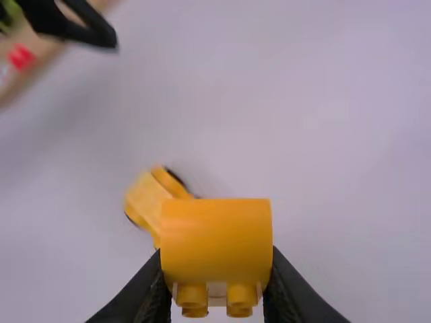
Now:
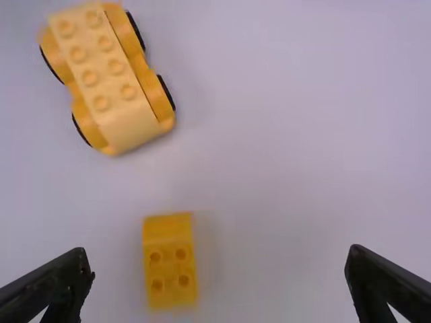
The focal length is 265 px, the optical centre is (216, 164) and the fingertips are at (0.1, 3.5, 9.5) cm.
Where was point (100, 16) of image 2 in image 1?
[151, 181]
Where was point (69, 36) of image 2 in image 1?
[138, 200]
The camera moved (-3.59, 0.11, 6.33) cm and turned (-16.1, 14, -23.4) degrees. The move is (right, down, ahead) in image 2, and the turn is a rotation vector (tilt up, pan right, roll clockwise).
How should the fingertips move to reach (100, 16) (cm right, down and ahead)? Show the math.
Same point in image 1: (151, 181)
Lens distortion: small
Corrected for the turn = (151, 181) rotated by (16.1, -14, 23.4) degrees = (88, 59)
Disparity in y = 59 - 16 = 43 px
Pixels from centre = 59 - 164 = -105 px
Depth = (focal length * move down - pixels from centre * move ahead) / disparity = (265 * 0.11 - (-105) * 6.33) / 43 = (29.15 - (-664.65)) / 43 = 693.8 / 43 = 16.1 cm
Right of the camera ~ -7.2 cm
Down from the camera ~ -9.1 cm
From the fingertips = (right, down, depth) - fingertips = (-7.2, -9.1, 16.1) - (0.1, 3.5, 9.5) = (-7.3, -12.6, 6.6) cm
Between the fingers? no
